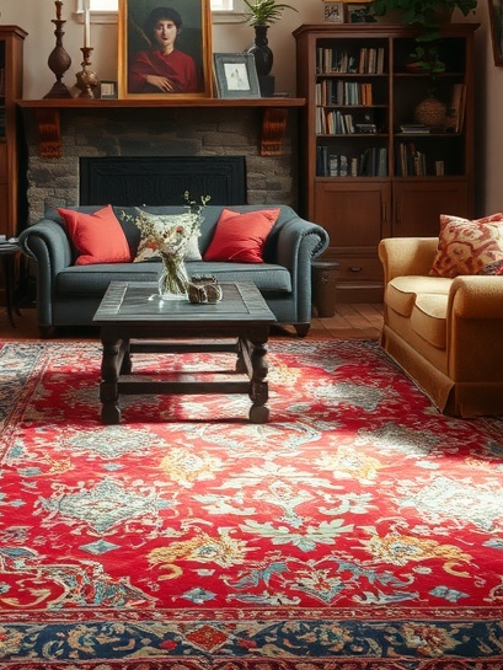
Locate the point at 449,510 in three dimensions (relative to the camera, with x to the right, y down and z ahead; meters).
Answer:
(0.66, 0.58, 3.68)

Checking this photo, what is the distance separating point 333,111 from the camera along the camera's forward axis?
8053 mm

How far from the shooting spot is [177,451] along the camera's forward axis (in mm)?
4365

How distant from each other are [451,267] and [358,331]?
106cm

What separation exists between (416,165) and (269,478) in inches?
183

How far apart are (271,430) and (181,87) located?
3.94 meters

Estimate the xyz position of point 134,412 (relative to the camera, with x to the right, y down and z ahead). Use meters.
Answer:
(-0.54, 0.36, 4.97)

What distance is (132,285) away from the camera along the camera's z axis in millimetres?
5770

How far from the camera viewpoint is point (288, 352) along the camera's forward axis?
6365 mm

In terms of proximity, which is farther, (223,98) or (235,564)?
(223,98)

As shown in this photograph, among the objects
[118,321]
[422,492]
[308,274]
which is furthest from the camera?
[308,274]

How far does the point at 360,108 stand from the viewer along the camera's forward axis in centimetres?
811

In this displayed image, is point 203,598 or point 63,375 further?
point 63,375

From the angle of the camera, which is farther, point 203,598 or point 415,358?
point 415,358

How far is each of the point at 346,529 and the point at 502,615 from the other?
71 centimetres

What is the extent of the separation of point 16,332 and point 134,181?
1666 mm

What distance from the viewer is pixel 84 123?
787cm

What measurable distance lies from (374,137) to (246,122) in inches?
38.3

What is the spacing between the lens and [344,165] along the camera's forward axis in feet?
26.6

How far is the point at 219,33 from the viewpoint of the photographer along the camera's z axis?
810 centimetres

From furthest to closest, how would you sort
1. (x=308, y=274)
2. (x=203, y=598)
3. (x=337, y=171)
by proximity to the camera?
(x=337, y=171) > (x=308, y=274) > (x=203, y=598)

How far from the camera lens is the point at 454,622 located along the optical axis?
9.26 ft

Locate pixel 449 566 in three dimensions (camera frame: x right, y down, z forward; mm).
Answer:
(567, 663, 3204)
